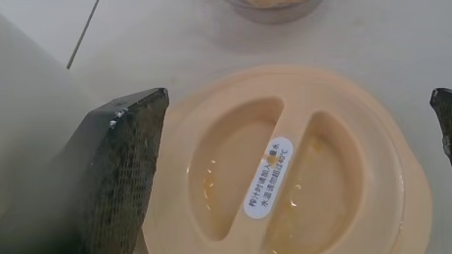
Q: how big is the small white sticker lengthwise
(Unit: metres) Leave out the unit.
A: 0.038
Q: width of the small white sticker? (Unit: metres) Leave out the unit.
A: 0.011
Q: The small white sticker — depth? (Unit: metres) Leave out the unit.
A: 0.162
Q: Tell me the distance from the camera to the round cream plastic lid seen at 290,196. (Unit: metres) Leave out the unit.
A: 0.172
